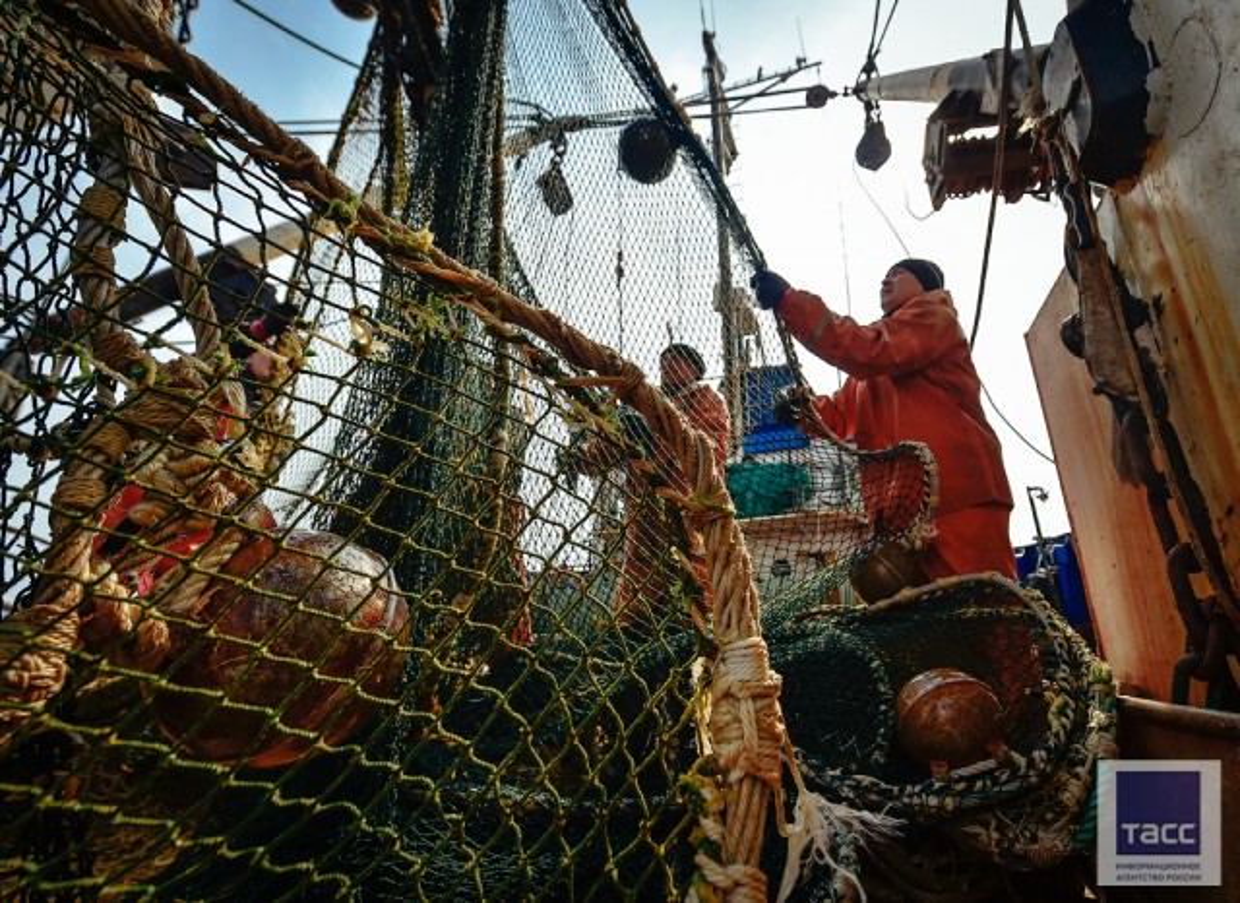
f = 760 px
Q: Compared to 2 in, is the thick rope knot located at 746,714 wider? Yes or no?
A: Yes.
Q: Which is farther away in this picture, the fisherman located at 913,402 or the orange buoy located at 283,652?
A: The fisherman.
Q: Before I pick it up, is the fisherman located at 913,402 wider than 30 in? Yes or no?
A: No.
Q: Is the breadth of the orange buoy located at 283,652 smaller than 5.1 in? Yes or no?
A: No.
